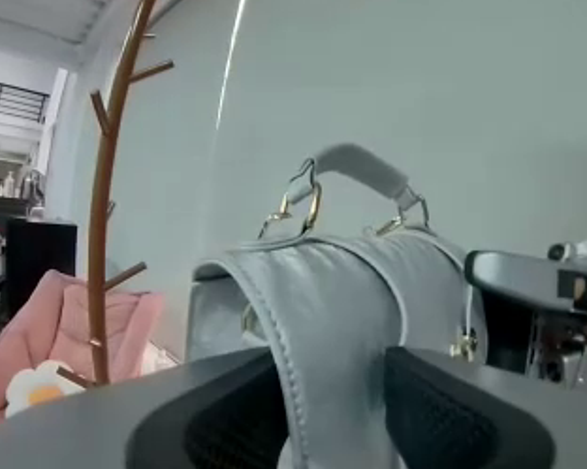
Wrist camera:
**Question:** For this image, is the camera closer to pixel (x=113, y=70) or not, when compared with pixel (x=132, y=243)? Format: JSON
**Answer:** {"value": false}

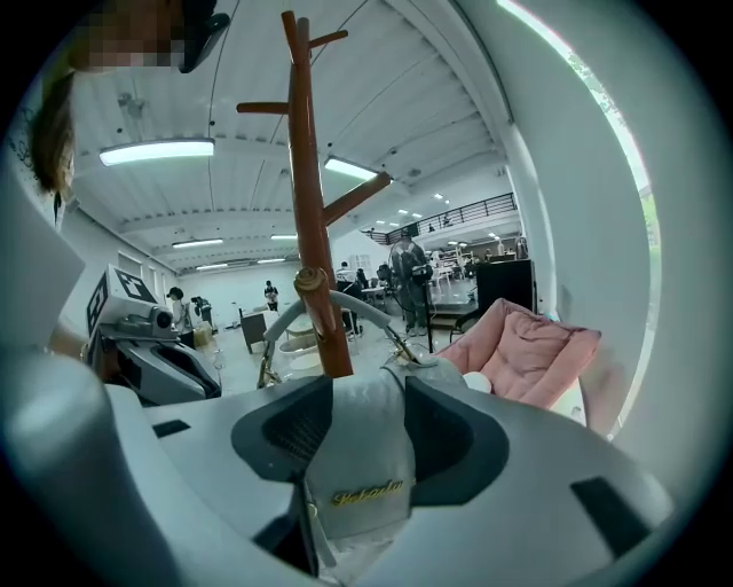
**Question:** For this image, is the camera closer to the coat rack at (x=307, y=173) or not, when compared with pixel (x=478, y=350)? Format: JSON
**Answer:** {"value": true}

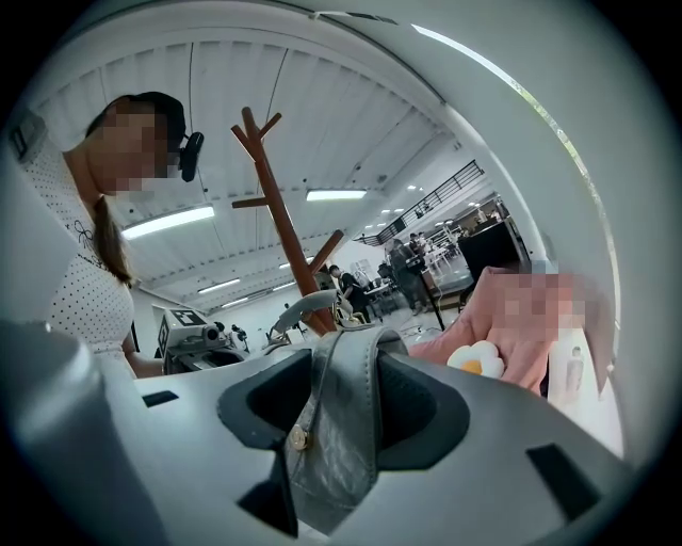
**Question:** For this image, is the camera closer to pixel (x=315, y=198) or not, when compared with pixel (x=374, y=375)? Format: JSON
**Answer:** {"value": false}

